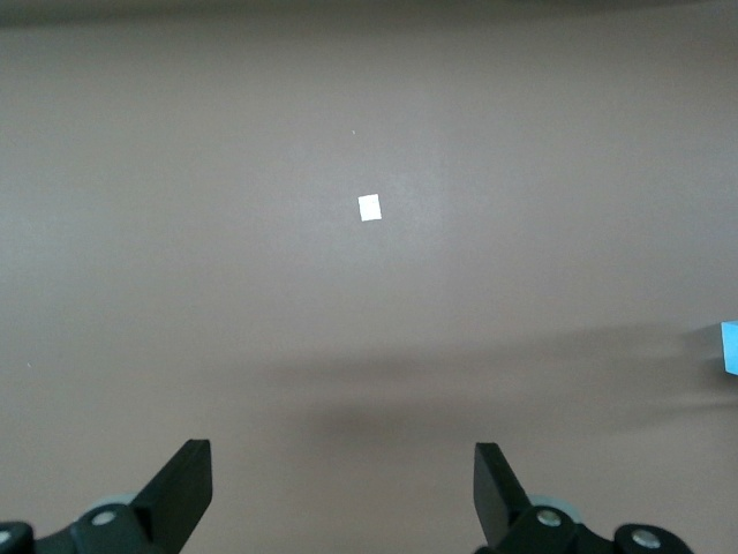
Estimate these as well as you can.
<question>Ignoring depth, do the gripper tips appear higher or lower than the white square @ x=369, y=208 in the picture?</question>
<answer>The gripper tips are lower in the picture.</answer>
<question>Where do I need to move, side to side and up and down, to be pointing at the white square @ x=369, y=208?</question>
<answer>For a straight-on approach to the white square @ x=369, y=208, shift the end effector 0.6 centimeters right and 11.8 centimeters up.</answer>
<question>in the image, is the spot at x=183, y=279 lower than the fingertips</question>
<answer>No.</answer>
